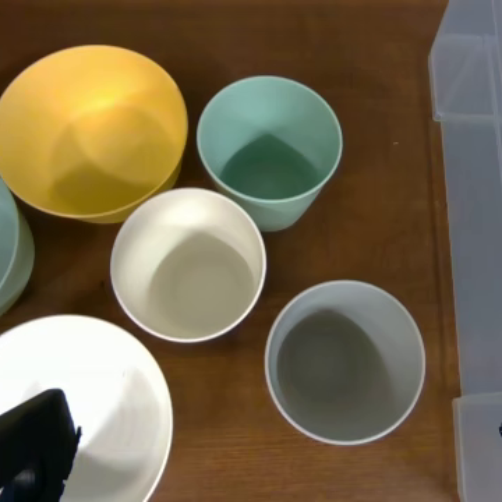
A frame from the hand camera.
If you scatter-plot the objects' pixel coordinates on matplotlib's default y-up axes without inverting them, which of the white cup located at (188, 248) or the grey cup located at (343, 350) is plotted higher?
The grey cup.

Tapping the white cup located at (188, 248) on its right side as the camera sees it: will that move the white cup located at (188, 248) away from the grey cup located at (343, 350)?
Yes.

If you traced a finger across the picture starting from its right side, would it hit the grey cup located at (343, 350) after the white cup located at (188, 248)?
No.

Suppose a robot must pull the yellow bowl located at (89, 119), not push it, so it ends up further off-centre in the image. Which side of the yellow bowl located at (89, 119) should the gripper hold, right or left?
Left.

